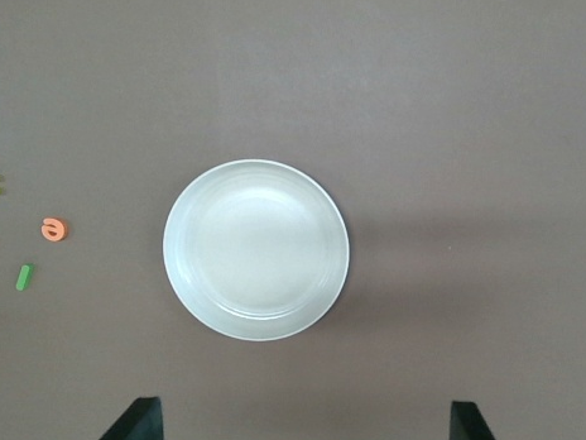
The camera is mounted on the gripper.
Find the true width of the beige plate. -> 20.0 cm
